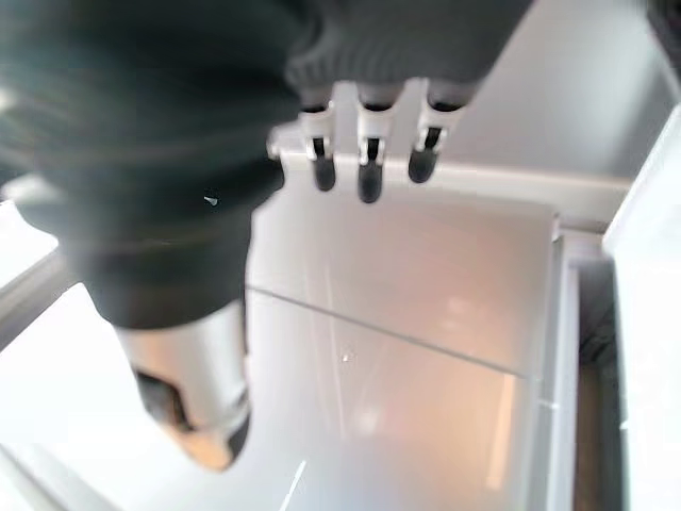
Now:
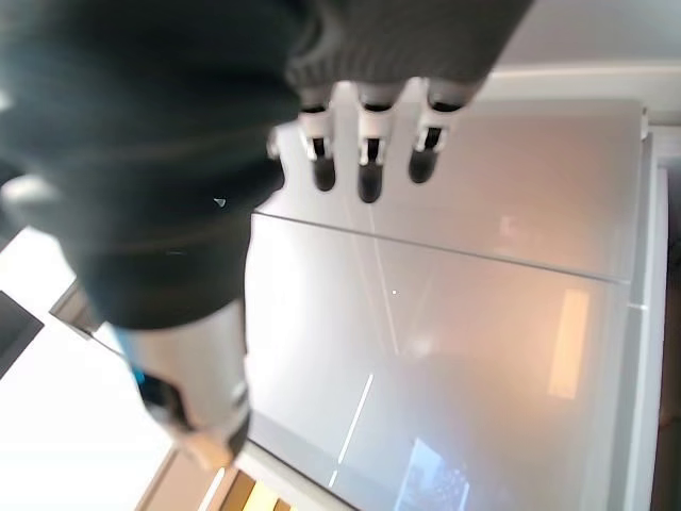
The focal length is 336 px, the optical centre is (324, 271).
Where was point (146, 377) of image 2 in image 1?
on the gripper
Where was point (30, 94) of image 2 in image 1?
on the gripper
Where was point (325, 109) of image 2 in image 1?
on the gripper
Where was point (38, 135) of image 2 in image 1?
on the gripper
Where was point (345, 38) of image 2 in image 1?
on the gripper
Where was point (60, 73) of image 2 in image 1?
on the gripper
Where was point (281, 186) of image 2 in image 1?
on the gripper
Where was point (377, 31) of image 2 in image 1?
on the gripper
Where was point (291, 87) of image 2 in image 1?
on the gripper
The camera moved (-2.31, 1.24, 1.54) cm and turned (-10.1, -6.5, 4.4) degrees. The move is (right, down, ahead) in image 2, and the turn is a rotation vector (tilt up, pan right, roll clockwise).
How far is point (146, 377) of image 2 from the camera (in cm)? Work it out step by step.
In image 1: it moves with the camera, so can't triangulate
Depth by eye ≈ 7.3 cm
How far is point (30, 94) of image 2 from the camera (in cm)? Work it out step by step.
In image 1: it moves with the camera, so can't triangulate
Depth by eye ≈ 4.5 cm
